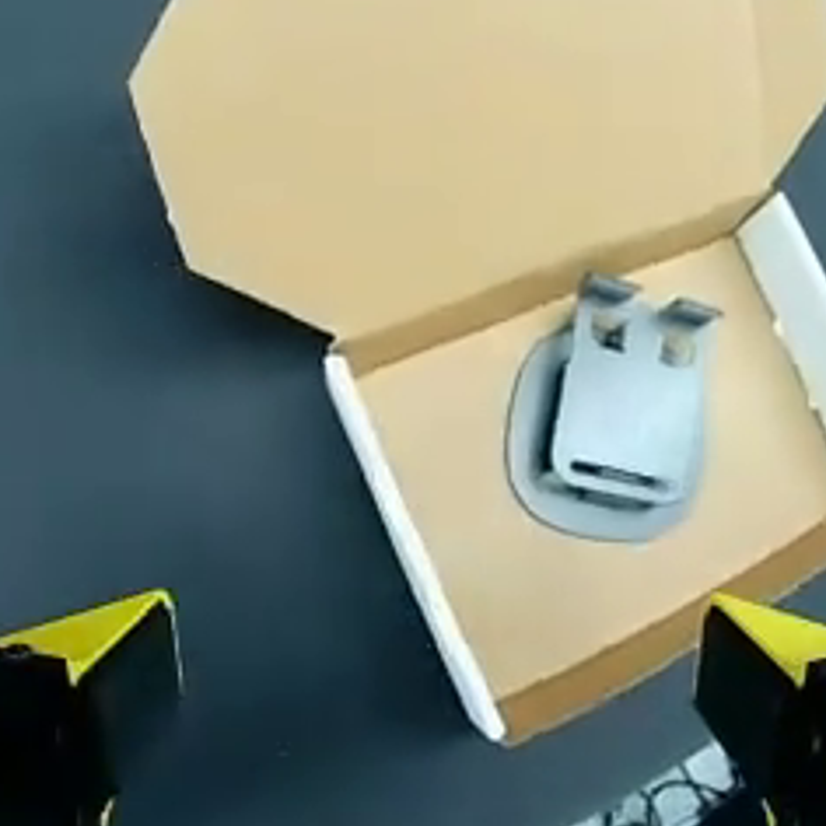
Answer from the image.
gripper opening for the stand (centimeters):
7.5
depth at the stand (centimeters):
26.2
